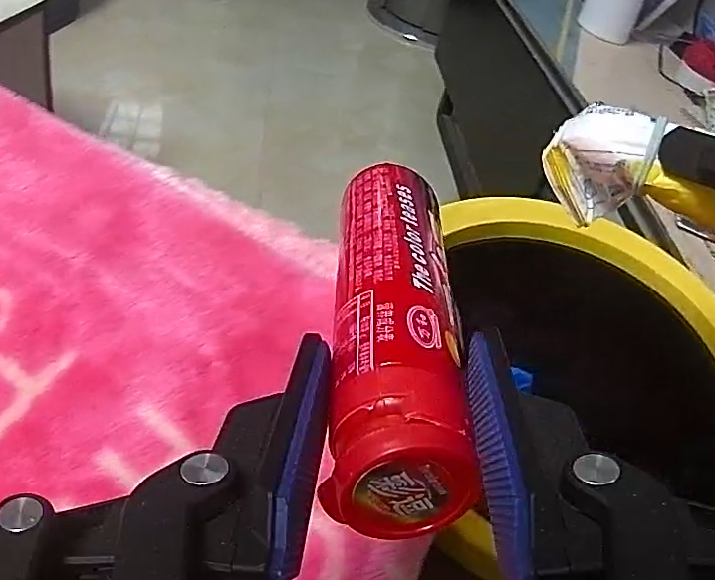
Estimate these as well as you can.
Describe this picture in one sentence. A black gripper with blue pads holds a red tube with a flip cap, with a fuzzy pink cloth on the left, a yellow-rimmed bin on the right and a shiny tiled floor behind.
Which object, the point at 138,98 or the red candy tube at 394,344, has more distance to the camera? Given the point at 138,98 and the red candy tube at 394,344, the farther one from the lens is the point at 138,98.
What is the distance between the camera and the point at 406,157? Roughly is fine. The range from the camera to the point at 406,157 is 134 centimetres.
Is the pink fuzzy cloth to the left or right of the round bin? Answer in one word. Left
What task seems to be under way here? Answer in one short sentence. The gripper seems to be moving a red tube to or from the bin.
